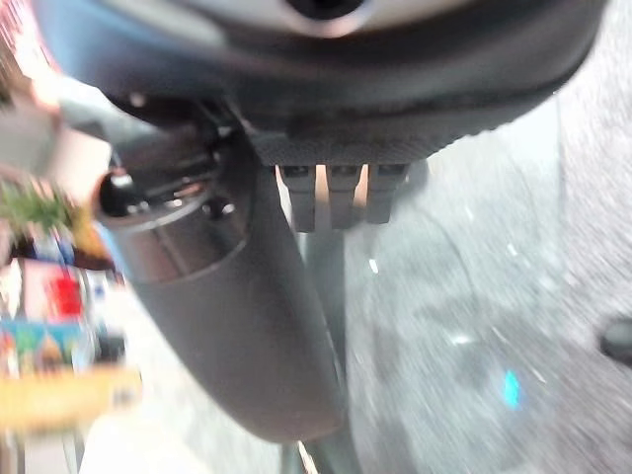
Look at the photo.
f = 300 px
### Tell me which of the surface at (200, 294) and the surface at (300, 299) is more distant from the lens.
the surface at (300, 299)

### Is the surface at (250, 374) more distant from the camera than 40 mm?
yep

### distance from camera to the surface at (143, 367)?
about 501 mm

### Q: distance between the surface at (282, 128) and the surface at (253, 239)?
about 26 mm

### From the camera, how far is the surface at (224, 383)?
about 90 mm

### Distance of the surface at (224, 383) relative to the surface at (300, 299)?
about 34 mm

### what is distance of the surface at (253, 239) to the camera
about 72 mm

